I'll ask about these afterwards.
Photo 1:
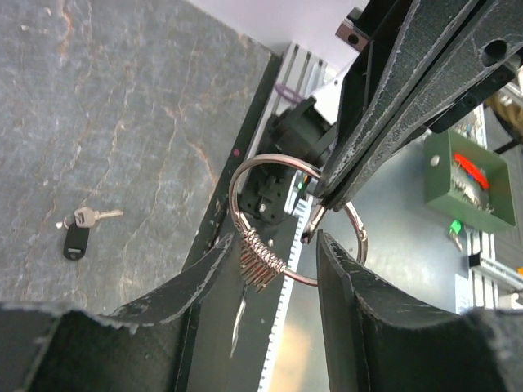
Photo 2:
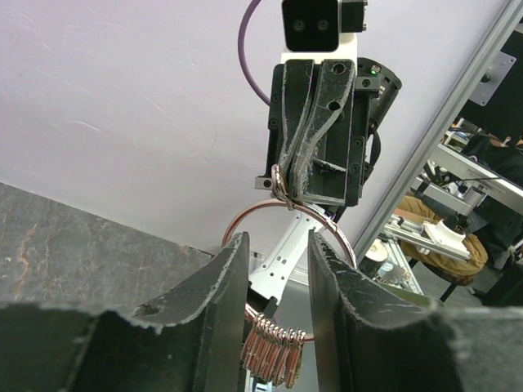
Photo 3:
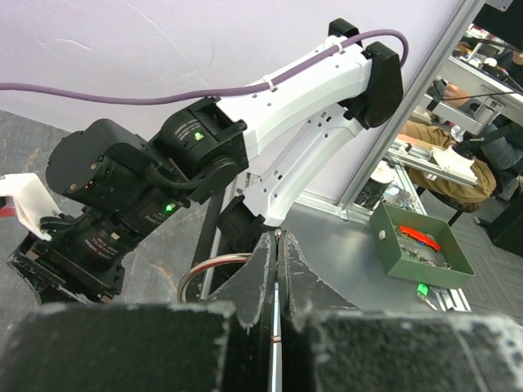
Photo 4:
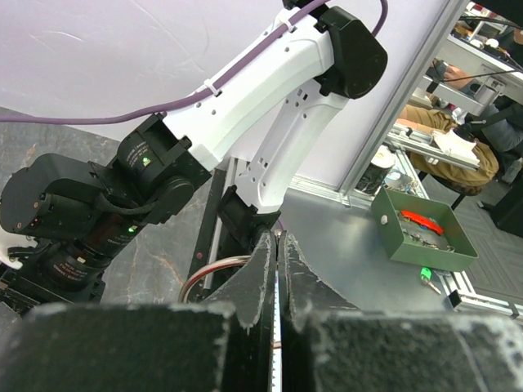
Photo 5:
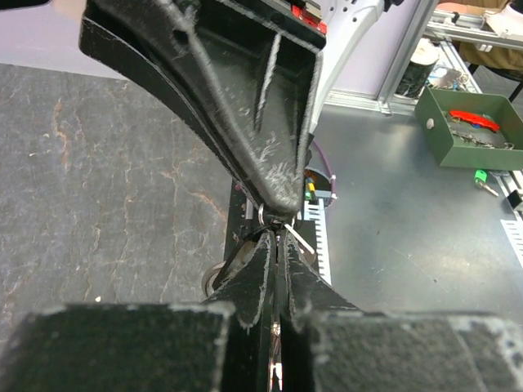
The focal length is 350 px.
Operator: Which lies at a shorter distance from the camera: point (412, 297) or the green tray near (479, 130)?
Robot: It's point (412, 297).
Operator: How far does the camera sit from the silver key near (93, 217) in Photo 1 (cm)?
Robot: Somewhere near 43.5 centimeters.
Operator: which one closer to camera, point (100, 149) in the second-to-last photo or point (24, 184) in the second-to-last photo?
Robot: Point (24, 184) in the second-to-last photo sits closer.
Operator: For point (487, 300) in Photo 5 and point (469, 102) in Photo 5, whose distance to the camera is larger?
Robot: Point (469, 102) in Photo 5 is the farther one.
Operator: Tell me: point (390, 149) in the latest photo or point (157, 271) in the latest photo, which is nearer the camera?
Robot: Pretty sure it's point (157, 271) in the latest photo.
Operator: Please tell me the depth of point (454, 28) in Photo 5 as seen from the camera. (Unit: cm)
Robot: It's about 109.3 centimeters away.
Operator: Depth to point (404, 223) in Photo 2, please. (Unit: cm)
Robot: About 138.6 centimeters from the camera.
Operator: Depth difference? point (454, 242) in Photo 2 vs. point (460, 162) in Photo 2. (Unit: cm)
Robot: Just about 53.4 centimeters.
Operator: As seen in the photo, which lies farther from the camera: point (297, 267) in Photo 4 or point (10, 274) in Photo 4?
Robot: point (10, 274) in Photo 4
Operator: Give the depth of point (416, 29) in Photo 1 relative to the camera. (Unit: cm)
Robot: Maybe 12.2 centimeters.
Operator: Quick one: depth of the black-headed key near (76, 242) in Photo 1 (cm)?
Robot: Depth: 41.4 centimeters.
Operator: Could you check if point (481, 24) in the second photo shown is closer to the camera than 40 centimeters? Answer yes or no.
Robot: no
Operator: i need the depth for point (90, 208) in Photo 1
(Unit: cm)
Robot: About 44.0 centimeters from the camera.
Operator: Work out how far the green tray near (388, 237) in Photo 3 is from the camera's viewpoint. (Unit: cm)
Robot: It's about 78.5 centimeters away.
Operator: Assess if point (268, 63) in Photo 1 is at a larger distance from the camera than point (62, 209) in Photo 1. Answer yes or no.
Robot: yes
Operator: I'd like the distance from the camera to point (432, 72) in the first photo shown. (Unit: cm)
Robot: I'd say 12.4 centimeters.
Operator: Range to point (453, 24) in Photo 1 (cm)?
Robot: Its depth is about 11.9 centimeters.
